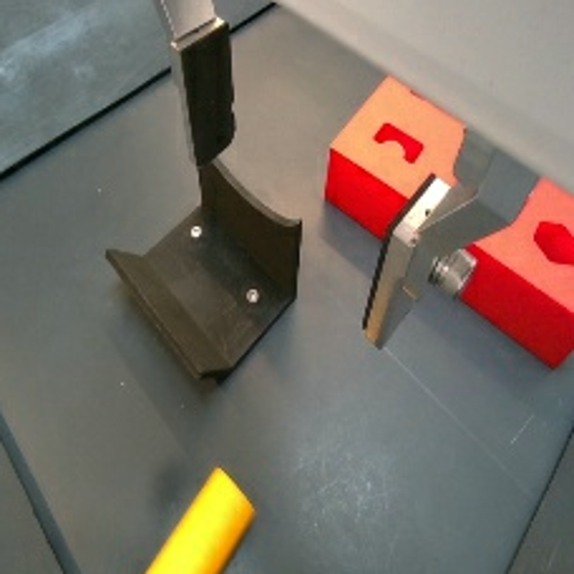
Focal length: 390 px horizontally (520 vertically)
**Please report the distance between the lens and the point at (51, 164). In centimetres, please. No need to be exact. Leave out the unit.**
41

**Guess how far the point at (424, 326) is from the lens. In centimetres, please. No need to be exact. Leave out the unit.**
34

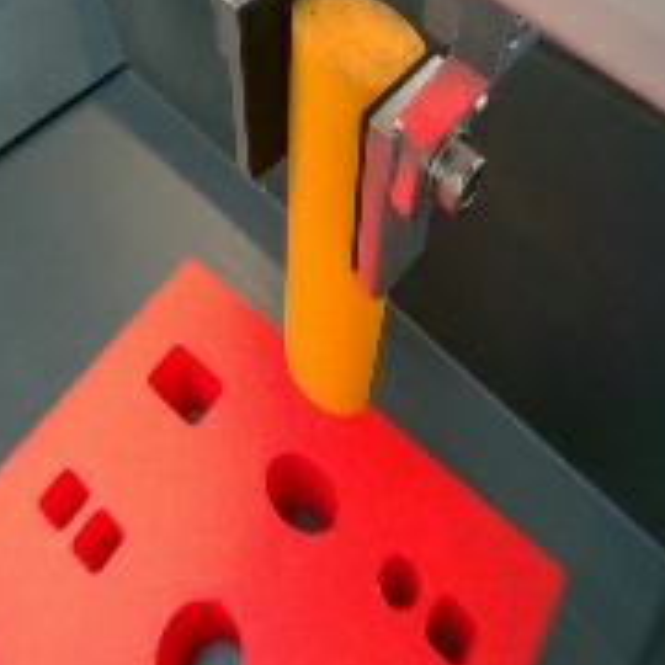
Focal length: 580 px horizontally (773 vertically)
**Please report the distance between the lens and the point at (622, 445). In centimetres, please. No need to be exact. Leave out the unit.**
31

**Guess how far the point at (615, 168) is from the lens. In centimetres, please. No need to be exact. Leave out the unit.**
27

